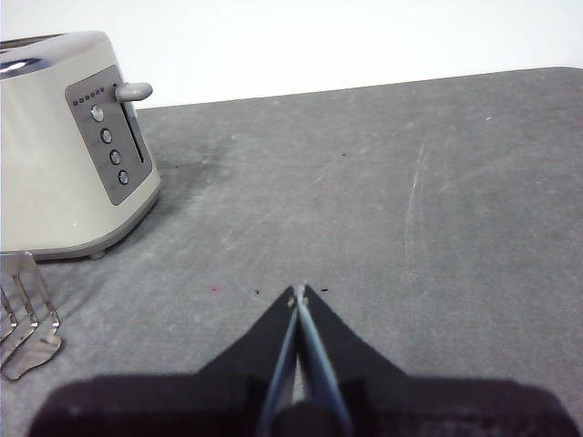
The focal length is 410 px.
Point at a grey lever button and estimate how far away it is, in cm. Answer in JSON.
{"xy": [128, 91], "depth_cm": 37.4}
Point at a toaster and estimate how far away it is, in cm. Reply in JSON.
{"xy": [82, 179], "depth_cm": 34.8}
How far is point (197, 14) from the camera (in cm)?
71.0
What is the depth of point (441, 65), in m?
0.703
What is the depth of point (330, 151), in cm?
52.5
